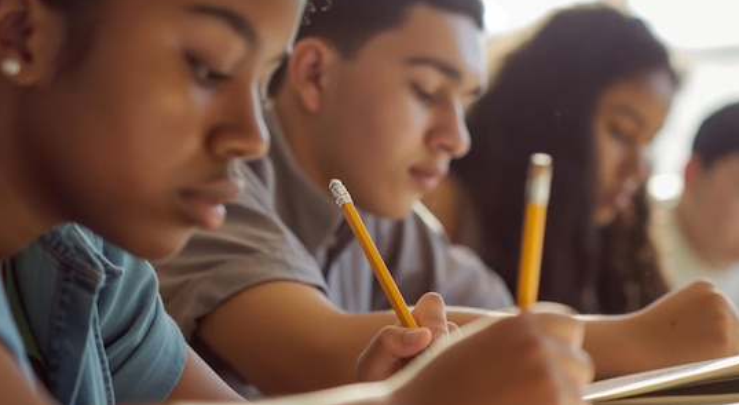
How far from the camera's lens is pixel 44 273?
0.45m

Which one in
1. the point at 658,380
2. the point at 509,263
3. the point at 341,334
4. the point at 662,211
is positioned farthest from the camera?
the point at 662,211

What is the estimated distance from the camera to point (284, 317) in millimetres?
615

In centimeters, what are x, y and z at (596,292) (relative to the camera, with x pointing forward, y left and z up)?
(112, -22, -9)

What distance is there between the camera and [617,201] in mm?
1159

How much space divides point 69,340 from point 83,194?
0.10m

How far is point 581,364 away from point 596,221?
31.6 inches

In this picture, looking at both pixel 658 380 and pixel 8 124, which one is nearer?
pixel 8 124

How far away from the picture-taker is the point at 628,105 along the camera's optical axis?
1.07 meters

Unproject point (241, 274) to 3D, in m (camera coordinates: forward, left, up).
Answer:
(0.63, 0.07, -0.04)

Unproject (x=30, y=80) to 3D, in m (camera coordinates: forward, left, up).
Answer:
(0.36, 0.11, 0.04)

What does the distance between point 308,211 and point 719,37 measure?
3.42 ft

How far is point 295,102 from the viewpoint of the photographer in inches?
27.1

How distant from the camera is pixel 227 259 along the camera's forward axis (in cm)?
63

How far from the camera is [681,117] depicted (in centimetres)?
143

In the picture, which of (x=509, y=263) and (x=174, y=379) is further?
(x=509, y=263)

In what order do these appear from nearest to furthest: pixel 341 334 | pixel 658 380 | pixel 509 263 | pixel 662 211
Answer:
pixel 658 380 < pixel 341 334 < pixel 509 263 < pixel 662 211

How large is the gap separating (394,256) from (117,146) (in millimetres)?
446

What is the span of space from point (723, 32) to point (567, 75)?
596 mm

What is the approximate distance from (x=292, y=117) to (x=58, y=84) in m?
0.34

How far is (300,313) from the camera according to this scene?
61cm

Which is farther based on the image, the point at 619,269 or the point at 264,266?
the point at 619,269

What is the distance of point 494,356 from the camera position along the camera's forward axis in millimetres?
320
